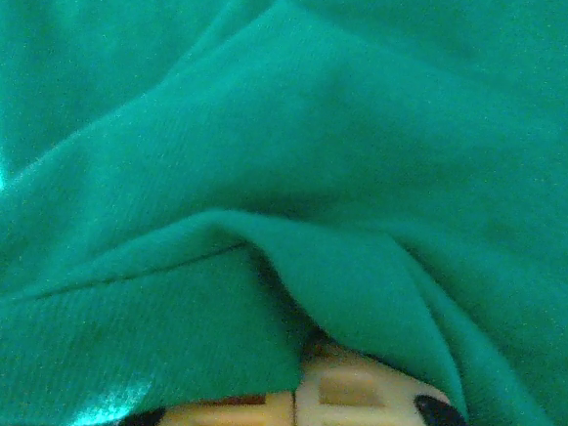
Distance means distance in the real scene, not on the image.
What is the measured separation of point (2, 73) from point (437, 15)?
0.413 feet

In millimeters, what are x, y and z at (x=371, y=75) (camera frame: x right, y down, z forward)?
(20, -30, 85)

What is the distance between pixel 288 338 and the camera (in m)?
0.071

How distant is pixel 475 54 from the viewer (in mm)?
89

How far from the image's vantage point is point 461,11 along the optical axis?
8.9 cm

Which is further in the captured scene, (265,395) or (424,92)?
(424,92)

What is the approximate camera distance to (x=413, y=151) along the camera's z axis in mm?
83

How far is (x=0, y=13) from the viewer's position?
12.1 cm

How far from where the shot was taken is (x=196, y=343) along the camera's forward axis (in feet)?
0.201

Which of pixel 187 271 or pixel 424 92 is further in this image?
pixel 424 92

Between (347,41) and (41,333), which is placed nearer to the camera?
(41,333)

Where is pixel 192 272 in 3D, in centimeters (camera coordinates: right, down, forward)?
(-1.5, 1.0, 6.4)

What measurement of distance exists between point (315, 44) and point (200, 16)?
45 millimetres

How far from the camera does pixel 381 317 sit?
6.8 centimetres

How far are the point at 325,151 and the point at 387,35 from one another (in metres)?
0.036

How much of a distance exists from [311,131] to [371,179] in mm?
17

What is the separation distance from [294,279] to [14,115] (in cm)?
10.6

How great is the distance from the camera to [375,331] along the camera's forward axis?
6.8 cm

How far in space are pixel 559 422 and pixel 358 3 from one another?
0.104 m

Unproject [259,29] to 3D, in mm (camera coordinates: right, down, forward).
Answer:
(-6, -44, 93)

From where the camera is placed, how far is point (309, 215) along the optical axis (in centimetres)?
8.2
